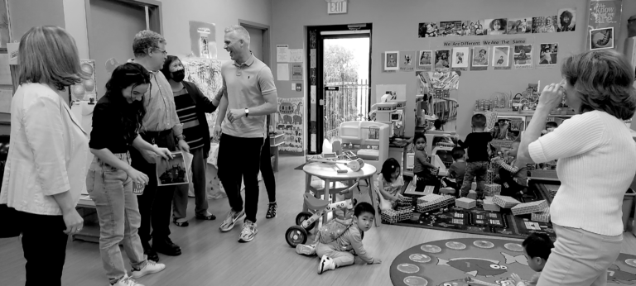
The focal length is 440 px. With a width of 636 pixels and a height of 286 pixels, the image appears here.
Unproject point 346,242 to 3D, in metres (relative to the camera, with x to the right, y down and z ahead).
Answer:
(0.19, 0.66, 2.88)

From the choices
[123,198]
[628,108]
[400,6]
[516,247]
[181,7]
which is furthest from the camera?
[400,6]

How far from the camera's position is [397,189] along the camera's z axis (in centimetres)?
401

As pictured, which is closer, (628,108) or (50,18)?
(628,108)

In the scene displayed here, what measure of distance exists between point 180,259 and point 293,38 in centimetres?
414

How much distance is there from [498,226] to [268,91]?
2.18 metres

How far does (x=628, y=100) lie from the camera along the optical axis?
1512 mm

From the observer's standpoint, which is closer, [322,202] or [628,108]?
[628,108]

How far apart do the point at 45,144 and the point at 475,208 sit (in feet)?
11.9

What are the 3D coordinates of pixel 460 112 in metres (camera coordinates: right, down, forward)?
(1.82, -0.40, 5.59)

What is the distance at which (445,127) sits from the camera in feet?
18.5

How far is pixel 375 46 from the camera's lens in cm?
590

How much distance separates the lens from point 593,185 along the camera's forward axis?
1.51m

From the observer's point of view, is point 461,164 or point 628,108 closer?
point 628,108

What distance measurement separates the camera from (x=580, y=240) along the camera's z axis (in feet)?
4.94

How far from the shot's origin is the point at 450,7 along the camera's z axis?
17.9 feet

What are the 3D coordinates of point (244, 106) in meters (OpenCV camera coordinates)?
(-0.54, -0.27, 3.21)

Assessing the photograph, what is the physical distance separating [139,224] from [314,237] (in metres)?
1.34

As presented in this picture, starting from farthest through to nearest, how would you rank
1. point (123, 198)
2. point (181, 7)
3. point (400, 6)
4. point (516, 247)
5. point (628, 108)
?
point (400, 6), point (181, 7), point (516, 247), point (123, 198), point (628, 108)

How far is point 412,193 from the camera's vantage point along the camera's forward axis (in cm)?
468

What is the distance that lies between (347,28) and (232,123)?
3470 mm

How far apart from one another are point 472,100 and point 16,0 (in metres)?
4.83

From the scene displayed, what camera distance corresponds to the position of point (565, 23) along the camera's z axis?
506 cm
